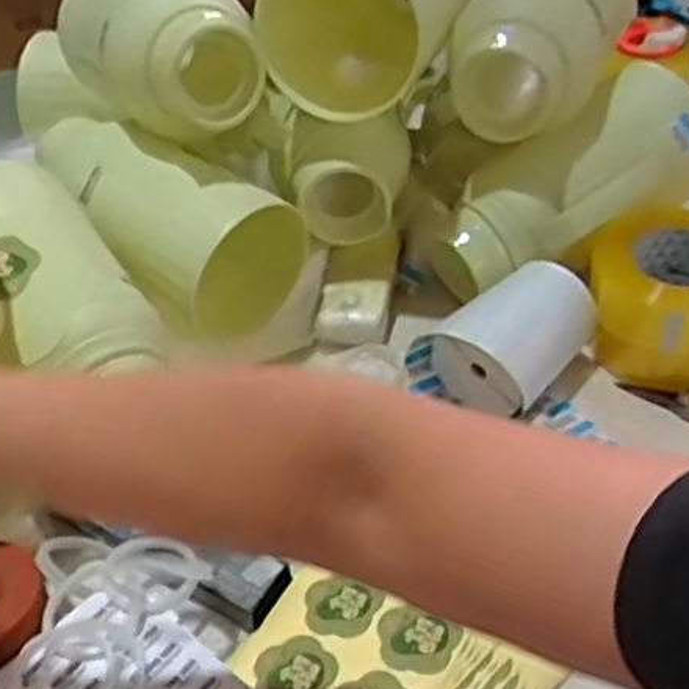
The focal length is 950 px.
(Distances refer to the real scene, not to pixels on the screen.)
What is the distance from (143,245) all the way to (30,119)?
0.290 m

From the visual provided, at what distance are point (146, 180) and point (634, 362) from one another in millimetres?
425

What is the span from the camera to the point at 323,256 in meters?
0.862

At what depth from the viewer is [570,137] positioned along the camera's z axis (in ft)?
2.659

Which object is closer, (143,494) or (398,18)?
(143,494)

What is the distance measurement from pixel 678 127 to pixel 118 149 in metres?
0.475

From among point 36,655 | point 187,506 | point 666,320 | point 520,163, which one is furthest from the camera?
point 520,163

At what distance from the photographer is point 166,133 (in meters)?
0.779

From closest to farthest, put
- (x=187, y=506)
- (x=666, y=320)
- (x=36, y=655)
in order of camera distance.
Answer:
(x=187, y=506) < (x=36, y=655) < (x=666, y=320)

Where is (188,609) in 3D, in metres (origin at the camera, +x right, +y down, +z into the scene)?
(-0.109, 0.185, 0.653)

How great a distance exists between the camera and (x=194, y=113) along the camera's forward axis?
0.738 m

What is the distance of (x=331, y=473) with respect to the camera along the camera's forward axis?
392 mm

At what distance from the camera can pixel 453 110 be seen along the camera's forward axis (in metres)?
0.812

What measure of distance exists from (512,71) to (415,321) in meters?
0.224

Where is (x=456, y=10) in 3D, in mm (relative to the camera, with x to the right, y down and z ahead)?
(96, -286, 821)

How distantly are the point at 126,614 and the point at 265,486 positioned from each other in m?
0.265

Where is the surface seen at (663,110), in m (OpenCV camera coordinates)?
(0.268, -0.197, 0.805)

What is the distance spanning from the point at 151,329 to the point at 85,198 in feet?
0.551

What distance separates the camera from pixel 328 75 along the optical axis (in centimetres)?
91.3

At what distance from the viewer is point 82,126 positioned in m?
0.844

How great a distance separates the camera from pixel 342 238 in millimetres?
840

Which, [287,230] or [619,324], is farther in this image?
[287,230]

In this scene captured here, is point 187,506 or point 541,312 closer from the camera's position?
point 187,506
